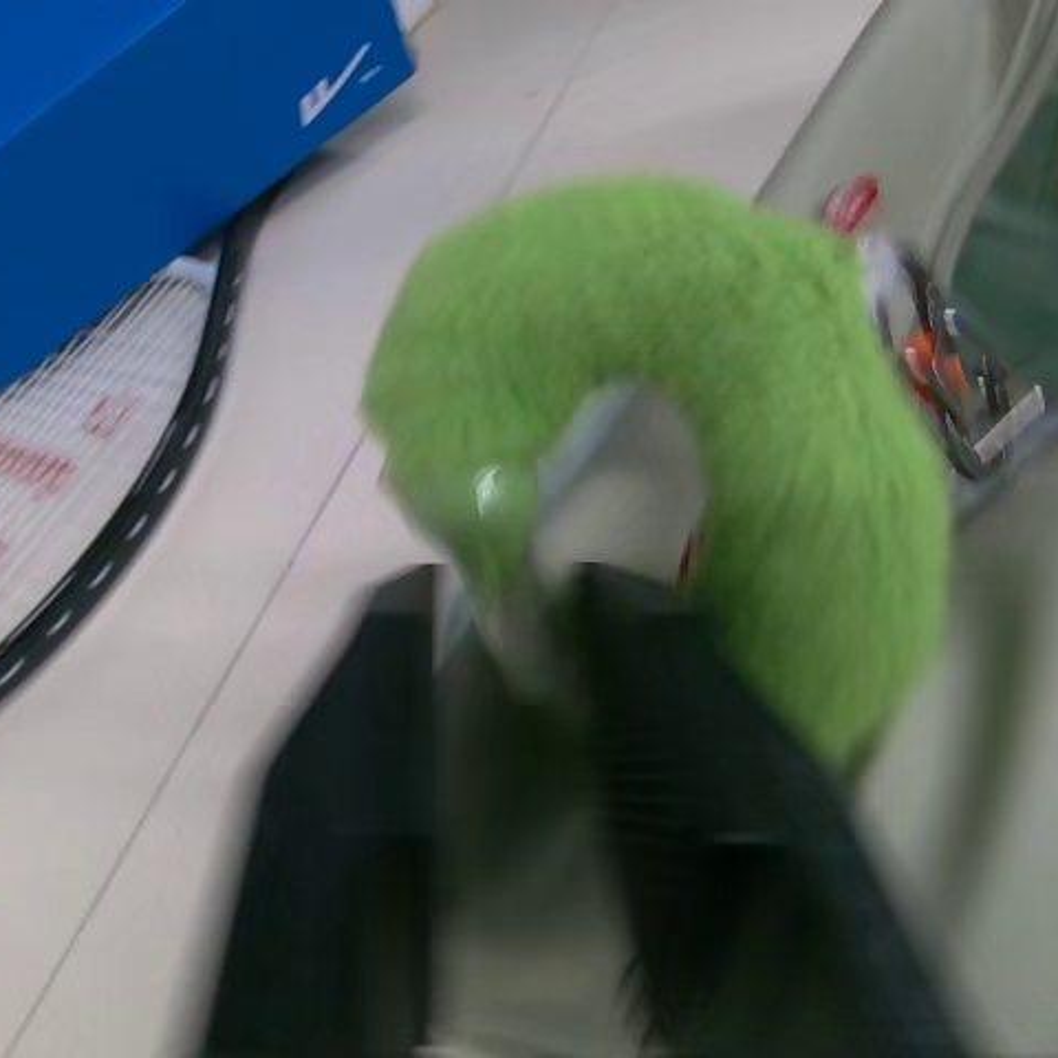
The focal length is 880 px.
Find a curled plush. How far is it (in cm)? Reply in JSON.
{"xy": [763, 441], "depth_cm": 7.6}
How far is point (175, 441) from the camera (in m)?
0.395
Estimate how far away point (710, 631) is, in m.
0.079
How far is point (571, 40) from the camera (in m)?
0.490
